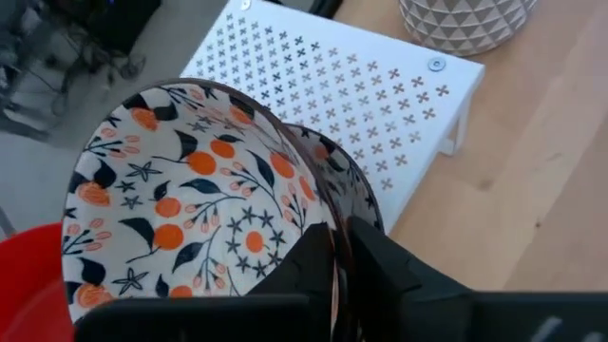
### For alignment with the red bowl at <29, 284>, how should the TCP move across and up or down in its own frame? (in inches)
7 inches to the left, 3 inches down

### Looking at the image, is the white floral mini bowl at <190, 199> situated on the gripper's left or right?
Left

### How far sideways, vertically and forward or back is the white perforated rack at <351, 85> from the tool tip? (in inches)
1 inch to the right, 2 inches up, 4 inches forward

### After going 5 inches forward, am I still short of the red bowl at <29, 284>? Write 1 for yes and 0 for no.
0

